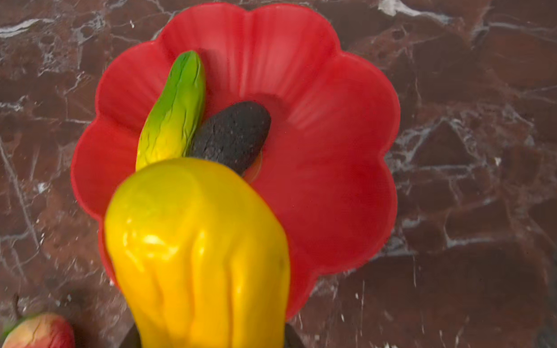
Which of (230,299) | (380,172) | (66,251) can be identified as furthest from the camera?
(66,251)

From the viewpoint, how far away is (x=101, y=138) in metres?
0.24

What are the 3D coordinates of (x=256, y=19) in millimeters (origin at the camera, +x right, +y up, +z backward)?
(-21, 131, -271)

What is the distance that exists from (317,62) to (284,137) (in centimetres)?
6.6

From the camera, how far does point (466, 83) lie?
0.31 meters

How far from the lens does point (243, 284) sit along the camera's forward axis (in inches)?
2.90

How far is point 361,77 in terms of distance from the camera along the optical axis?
0.25m

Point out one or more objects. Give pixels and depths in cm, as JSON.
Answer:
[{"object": "avocado", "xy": [231, 139], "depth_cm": 23.5}, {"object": "bowl", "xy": [347, 114], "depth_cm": 26.2}, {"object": "yellow fruit", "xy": [197, 255], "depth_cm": 7.0}]

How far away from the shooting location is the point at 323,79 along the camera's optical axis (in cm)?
27.1

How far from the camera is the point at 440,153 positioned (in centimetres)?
28.9

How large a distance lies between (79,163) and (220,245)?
21.5 centimetres

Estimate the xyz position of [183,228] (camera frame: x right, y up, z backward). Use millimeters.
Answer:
(-23, -12, -69)

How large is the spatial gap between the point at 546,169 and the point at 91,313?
0.38 metres

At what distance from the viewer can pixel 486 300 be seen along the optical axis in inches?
10.12

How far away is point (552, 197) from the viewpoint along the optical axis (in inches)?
11.05

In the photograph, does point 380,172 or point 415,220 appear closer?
point 380,172

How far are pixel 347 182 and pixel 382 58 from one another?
0.14 metres

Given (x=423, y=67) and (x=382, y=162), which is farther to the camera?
(x=423, y=67)
